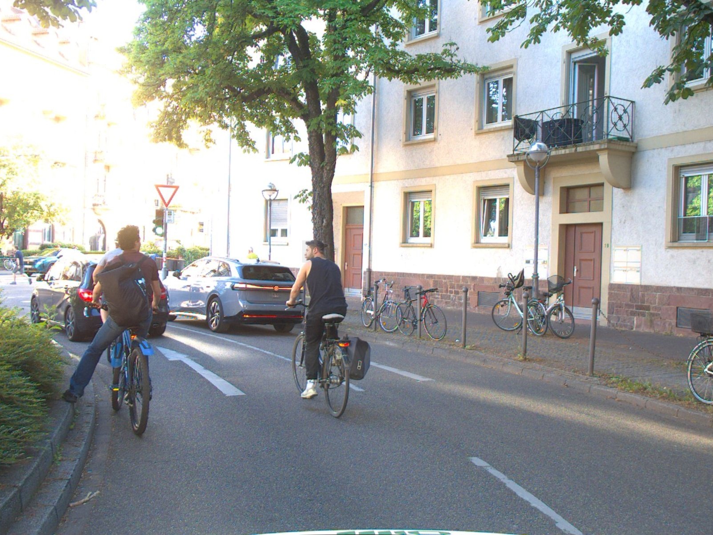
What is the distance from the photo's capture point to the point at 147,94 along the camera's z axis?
1878 centimetres

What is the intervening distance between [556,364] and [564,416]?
11.5 ft

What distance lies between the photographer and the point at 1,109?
52.4 m

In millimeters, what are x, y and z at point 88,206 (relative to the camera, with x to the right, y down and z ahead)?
(-23072, -5053, 62035)

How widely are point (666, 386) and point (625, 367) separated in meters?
1.89

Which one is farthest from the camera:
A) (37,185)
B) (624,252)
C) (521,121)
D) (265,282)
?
(37,185)

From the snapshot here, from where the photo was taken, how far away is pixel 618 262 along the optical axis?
1637 centimetres

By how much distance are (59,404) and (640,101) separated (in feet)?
45.9

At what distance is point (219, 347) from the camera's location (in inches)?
491

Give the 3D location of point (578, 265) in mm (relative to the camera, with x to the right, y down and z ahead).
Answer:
(5482, -43, 17752)

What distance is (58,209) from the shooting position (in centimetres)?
4951

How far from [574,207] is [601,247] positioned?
1.46 m

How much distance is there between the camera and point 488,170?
20.0 meters

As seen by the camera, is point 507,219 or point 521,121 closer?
point 521,121

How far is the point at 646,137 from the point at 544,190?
310cm

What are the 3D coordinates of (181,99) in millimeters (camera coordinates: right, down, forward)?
(-5258, -4806, 21520)

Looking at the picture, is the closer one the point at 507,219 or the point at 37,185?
the point at 507,219

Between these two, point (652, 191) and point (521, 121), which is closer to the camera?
point (652, 191)

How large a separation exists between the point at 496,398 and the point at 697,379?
2.32 m

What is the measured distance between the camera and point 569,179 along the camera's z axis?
57.8 ft

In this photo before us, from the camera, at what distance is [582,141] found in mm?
16769

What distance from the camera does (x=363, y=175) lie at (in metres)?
24.0

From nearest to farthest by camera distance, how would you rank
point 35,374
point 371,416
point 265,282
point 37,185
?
point 35,374
point 371,416
point 265,282
point 37,185
